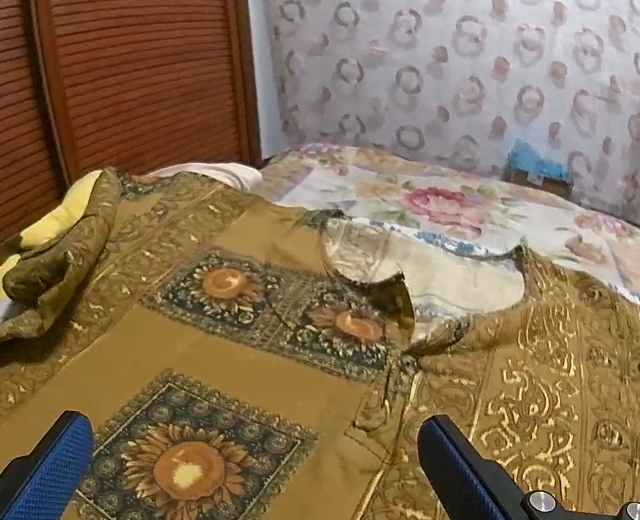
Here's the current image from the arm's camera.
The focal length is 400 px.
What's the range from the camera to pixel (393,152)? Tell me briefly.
About 211 cm from the camera.
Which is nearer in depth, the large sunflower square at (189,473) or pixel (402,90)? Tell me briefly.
The large sunflower square at (189,473).
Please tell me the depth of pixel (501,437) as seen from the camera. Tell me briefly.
Approximately 17 cm.
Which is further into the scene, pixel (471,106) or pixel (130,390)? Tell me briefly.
That would be pixel (471,106).
